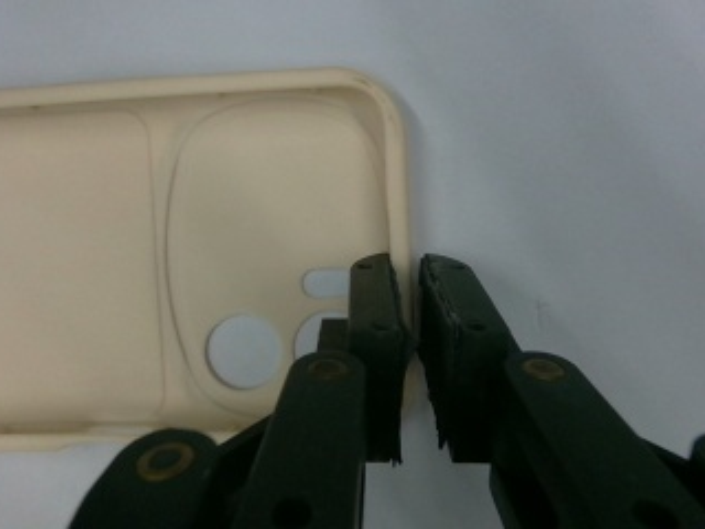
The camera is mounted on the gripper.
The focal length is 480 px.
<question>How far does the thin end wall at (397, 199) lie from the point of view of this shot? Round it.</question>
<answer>That's 11 cm.</answer>
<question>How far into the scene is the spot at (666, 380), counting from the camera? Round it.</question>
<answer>Close to 11 cm.</answer>
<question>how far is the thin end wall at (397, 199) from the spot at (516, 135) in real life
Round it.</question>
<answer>Somewhere around 3 cm.</answer>
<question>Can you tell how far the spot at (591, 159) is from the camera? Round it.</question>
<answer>Its depth is about 11 cm.</answer>
